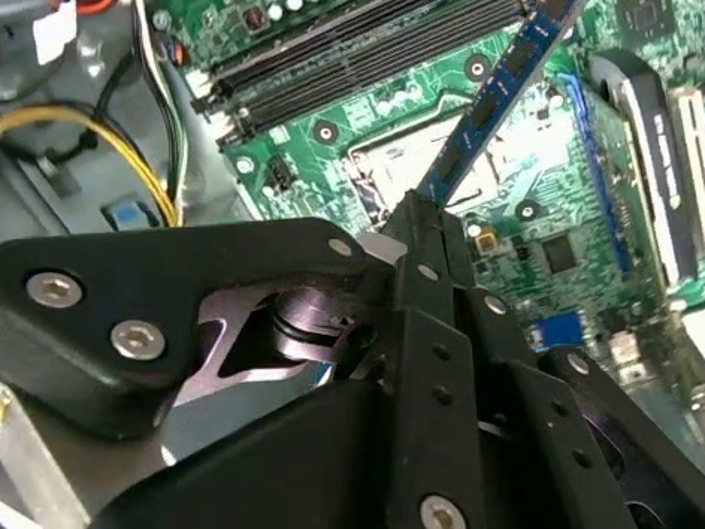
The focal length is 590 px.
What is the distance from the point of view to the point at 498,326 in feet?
0.388

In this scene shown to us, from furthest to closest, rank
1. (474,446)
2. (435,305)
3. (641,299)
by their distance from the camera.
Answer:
(641,299)
(435,305)
(474,446)

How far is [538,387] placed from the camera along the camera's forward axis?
0.311 feet

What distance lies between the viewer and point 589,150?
0.269m

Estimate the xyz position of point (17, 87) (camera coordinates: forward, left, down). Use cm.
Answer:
(29.3, 16.3, -8.6)

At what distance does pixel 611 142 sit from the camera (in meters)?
0.225

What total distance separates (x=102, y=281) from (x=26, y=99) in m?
0.265

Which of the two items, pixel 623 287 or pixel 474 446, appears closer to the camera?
pixel 474 446

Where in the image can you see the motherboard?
(648,53)

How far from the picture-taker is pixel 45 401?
0.071m

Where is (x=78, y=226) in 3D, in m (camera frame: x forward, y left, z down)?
(0.330, 0.150, -0.021)

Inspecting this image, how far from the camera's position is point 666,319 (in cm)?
23.7

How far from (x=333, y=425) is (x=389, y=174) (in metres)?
0.215

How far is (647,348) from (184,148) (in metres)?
0.251

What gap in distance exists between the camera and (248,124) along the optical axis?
277 mm

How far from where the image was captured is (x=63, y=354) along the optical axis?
0.067 m

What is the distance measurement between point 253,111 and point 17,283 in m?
0.215

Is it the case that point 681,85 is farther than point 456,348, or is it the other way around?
point 681,85
